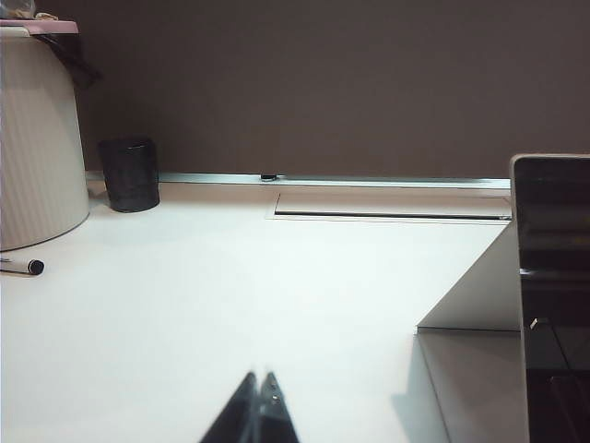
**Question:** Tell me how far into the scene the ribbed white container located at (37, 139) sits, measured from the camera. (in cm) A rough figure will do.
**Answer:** 50

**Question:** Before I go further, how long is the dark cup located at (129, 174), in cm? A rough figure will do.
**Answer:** 11

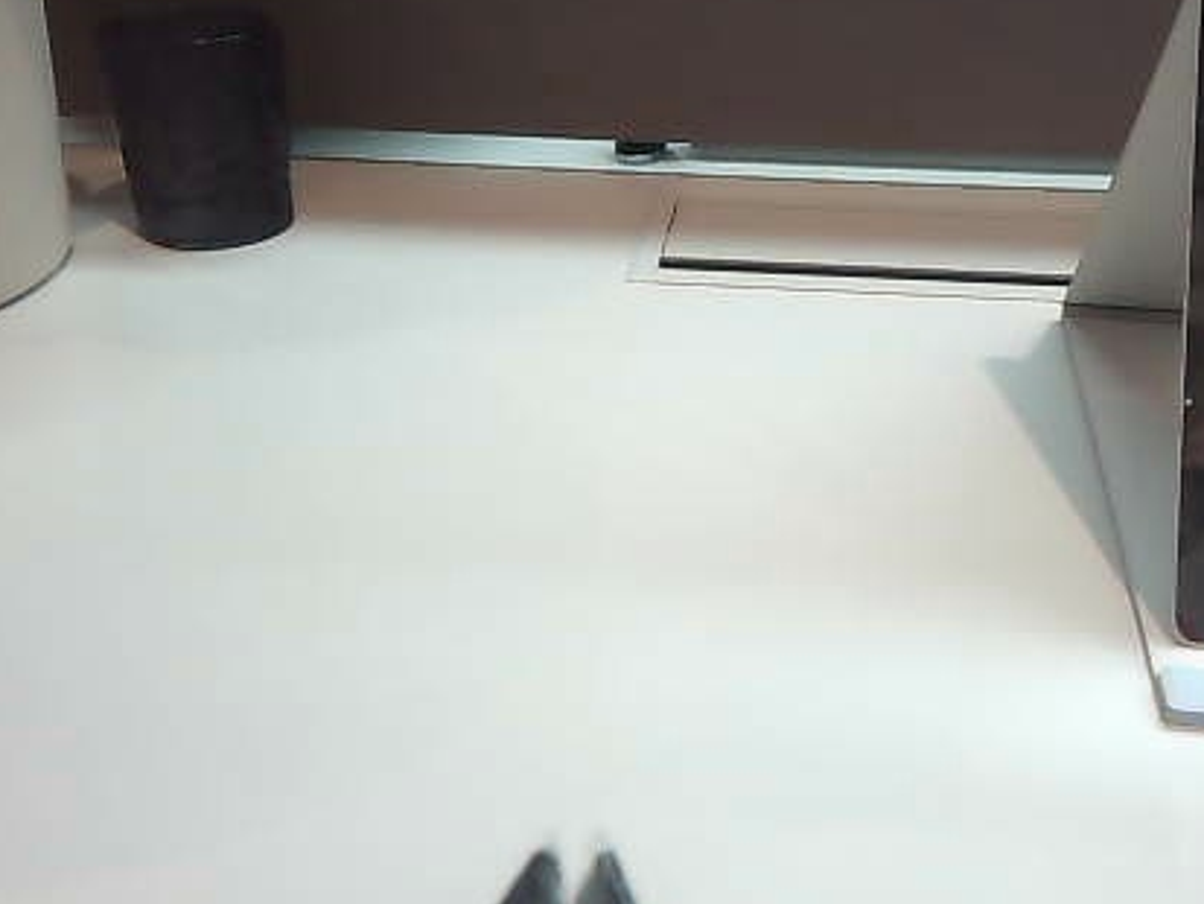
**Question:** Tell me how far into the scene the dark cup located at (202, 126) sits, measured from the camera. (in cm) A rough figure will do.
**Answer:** 62

